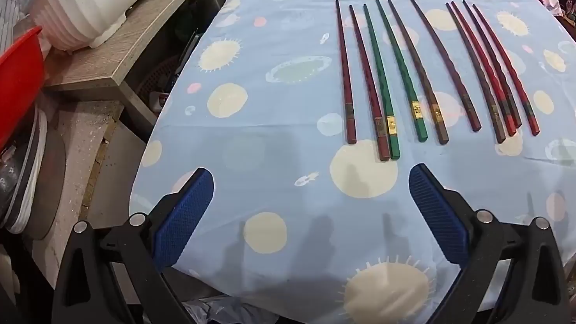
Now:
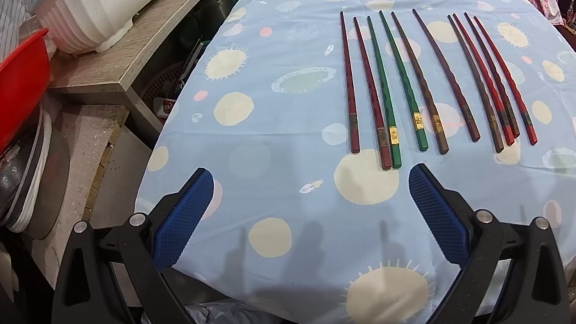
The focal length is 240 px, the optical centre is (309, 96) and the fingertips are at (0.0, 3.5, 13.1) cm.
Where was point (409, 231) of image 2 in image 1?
[411, 225]
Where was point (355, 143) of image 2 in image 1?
[352, 134]
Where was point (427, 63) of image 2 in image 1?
[426, 52]
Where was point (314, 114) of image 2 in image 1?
[309, 104]
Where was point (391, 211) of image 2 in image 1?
[392, 205]
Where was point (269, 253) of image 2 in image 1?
[264, 249]
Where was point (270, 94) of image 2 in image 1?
[264, 85]
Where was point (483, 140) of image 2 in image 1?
[484, 131]
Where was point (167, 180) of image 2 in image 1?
[161, 175]
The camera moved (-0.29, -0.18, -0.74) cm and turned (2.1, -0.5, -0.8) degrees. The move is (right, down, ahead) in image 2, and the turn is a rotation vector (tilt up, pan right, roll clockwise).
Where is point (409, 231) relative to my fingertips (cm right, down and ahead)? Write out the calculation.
Match in image 1: (411, 225)
Lens distortion: too large to triangulate
Depth: about 15.0 cm
Right of the camera: about 7.6 cm
Down from the camera: about 10.3 cm
Offset = (right, down, depth) - fingertips = (7.6, 10.3, 15.0) - (0.0, 3.5, 13.1) = (7.6, 6.8, 1.9) cm
If I closed now, would that point be between the fingertips? no
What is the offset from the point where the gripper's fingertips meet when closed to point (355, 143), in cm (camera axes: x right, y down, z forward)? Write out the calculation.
Match in image 1: (352, 134)
Lens distortion: small
Without the rotation = (352, 134) rotated by (-2.1, 0.5, 0.8) degrees = (354, 144)
Shift in x = 354 - 355 = -1 px, too small to triangulate
Depth: about 20.8 cm
Right of the camera: about 4.1 cm
Down from the camera: about 4.2 cm
Offset = (right, down, depth) - fingertips = (4.1, 4.2, 20.8) - (0.0, 3.5, 13.1) = (4.1, 0.7, 7.7) cm
If I closed now, would that point be between the fingertips? no
